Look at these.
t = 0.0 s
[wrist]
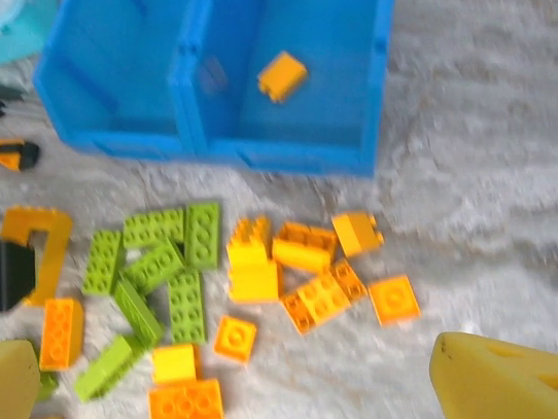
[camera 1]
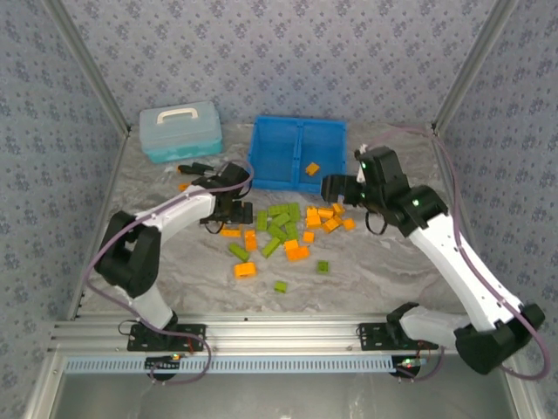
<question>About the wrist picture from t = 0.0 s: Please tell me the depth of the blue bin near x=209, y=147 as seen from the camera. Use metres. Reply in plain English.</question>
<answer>The blue bin near x=209, y=147 sits about 0.354m away.</answer>
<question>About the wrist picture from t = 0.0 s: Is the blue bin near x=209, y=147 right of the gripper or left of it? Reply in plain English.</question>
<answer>For the blue bin near x=209, y=147, it's left.</answer>
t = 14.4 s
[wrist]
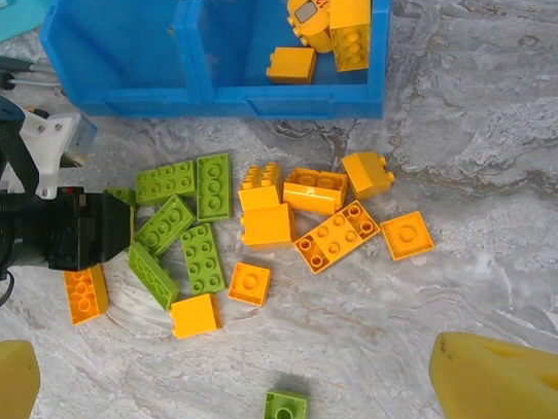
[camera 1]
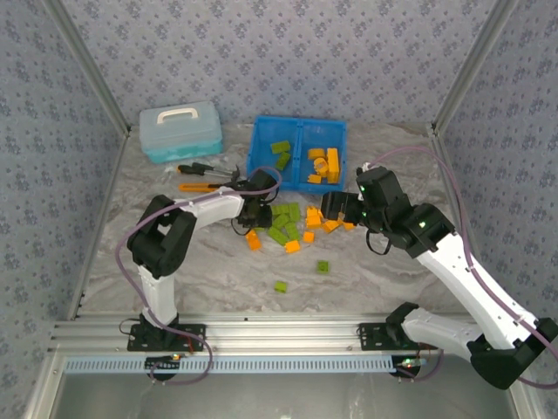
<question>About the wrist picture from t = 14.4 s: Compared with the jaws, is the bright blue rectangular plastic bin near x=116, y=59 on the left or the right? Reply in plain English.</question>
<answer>Confirmed: left.</answer>
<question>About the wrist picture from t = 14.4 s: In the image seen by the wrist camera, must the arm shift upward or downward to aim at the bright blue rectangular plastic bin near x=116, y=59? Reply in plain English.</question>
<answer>Up, in the image.</answer>
